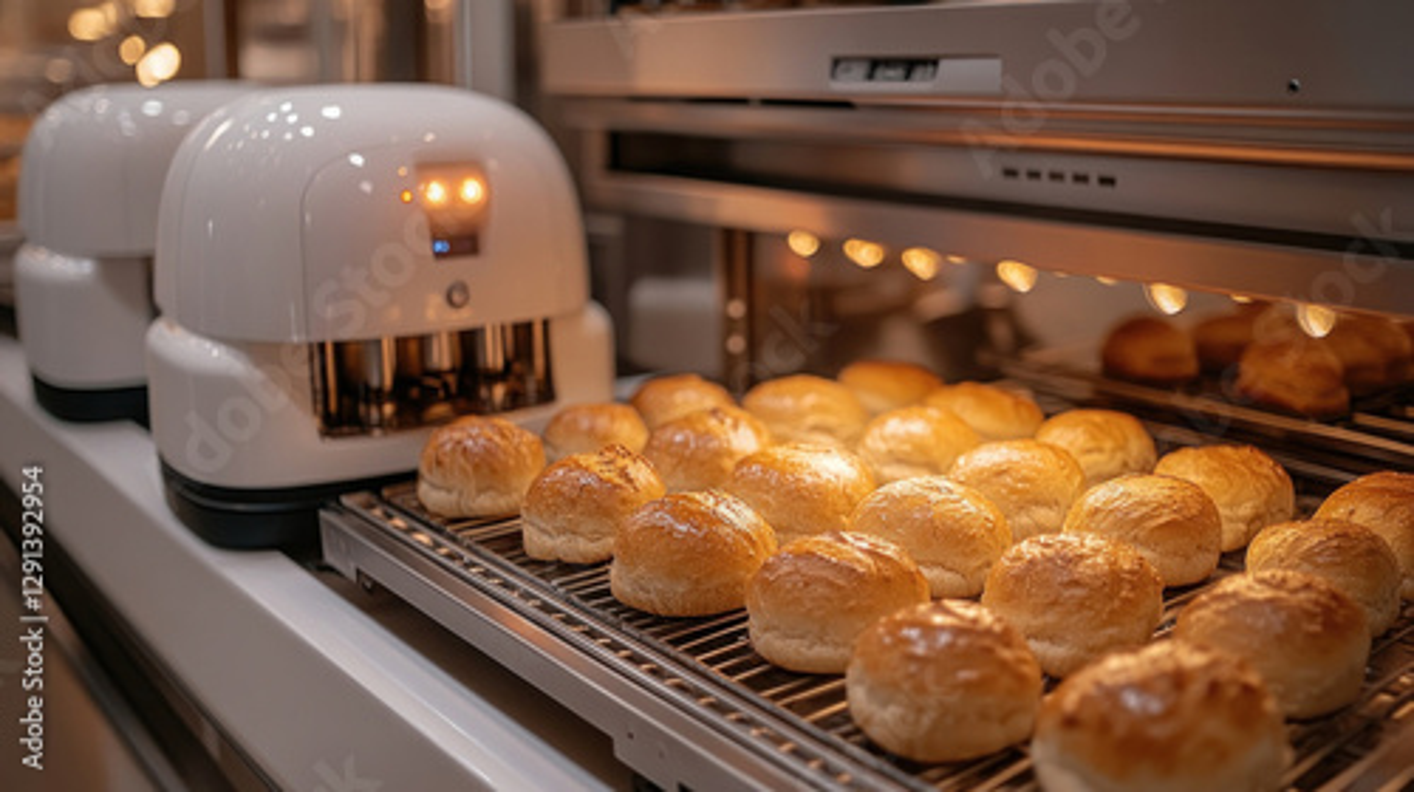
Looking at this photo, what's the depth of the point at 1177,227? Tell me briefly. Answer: Somewhere near 1.085 m.
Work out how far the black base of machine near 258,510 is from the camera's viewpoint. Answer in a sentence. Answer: The camera is 1.184 m from the black base of machine near 258,510.
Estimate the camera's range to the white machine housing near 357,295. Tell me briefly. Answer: Somewhere near 1.177 m.
